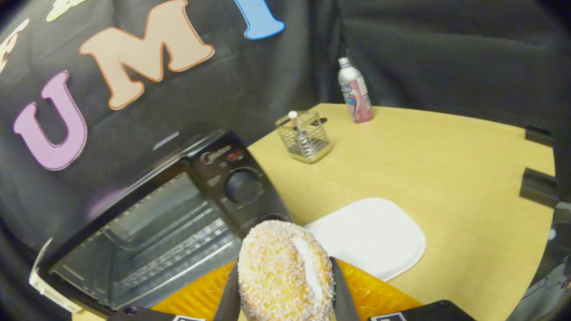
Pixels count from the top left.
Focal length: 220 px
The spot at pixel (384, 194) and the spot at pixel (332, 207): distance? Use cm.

Approx. 8.5 centimetres

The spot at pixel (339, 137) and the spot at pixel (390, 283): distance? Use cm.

Approx. 41.6 centimetres

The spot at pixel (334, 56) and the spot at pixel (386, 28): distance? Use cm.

Approx. 26.7 centimetres

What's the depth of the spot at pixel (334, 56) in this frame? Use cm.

Approx. 81.7 centimetres

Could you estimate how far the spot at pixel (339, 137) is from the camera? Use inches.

Approx. 21.4 inches

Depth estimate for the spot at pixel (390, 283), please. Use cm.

Approx. 18.7 centimetres

